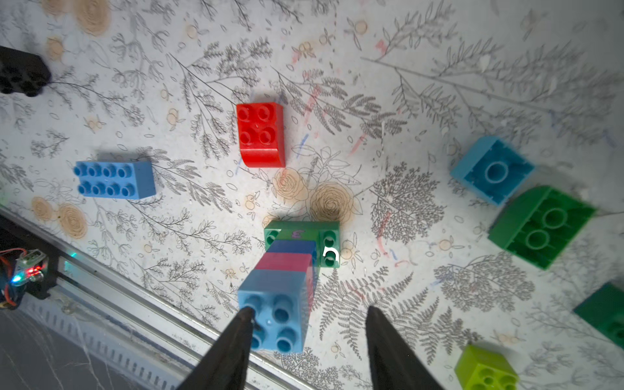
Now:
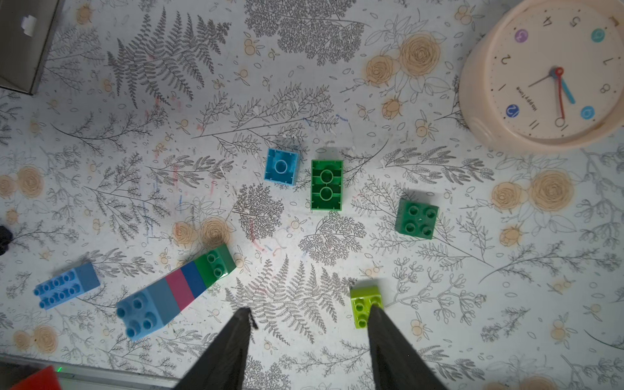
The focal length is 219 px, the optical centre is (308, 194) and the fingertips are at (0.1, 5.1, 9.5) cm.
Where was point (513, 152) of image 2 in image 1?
out of view
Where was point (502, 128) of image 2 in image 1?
out of view
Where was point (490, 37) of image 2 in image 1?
out of view
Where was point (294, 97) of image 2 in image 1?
[559, 69]
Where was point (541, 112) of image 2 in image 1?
out of view
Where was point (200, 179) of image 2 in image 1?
[345, 125]
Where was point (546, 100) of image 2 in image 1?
out of view
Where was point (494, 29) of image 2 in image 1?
out of view
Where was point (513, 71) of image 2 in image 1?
out of view
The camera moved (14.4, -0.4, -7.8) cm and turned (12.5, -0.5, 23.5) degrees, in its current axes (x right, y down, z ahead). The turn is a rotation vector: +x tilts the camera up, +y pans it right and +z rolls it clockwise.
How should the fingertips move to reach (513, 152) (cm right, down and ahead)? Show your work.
In image 1: out of view, so can't triangulate
Depth by eye ≈ 20.5 cm
Right of the camera ≈ 19.2 cm
Down from the camera ≈ -3.7 cm
Offset = (right, down, depth) - fingertips = (19.2, -3.7, 20.5) - (0.1, 5.1, 9.5) = (19.1, -8.8, 11.0) cm
Between the fingers? no
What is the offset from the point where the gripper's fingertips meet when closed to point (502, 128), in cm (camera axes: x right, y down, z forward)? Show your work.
In image 1: out of view, so can't triangulate
Depth by eye ≈ 18.6 cm
Right of the camera ≈ 16.5 cm
Down from the camera ≈ -5.2 cm
Offset = (right, down, depth) - fingertips = (16.5, -5.2, 18.6) - (0.1, 5.1, 9.5) = (16.4, -10.3, 9.1) cm
Between the fingers? no
